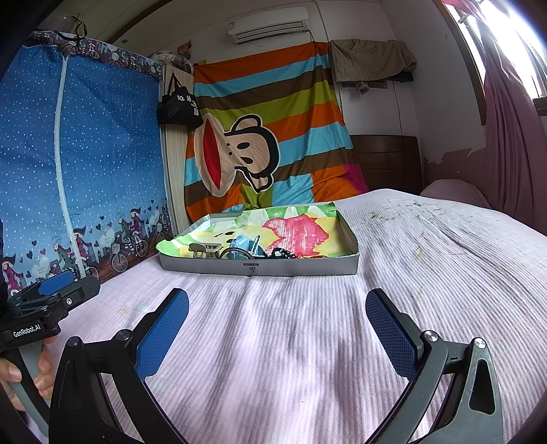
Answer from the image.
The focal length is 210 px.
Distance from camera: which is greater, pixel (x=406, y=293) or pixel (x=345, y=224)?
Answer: Pixel (x=345, y=224).
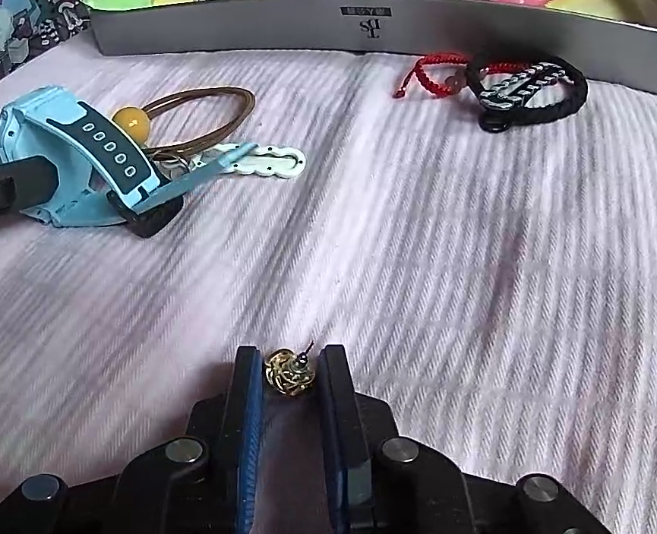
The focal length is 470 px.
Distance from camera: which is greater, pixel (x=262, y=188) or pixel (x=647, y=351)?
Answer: Pixel (x=262, y=188).
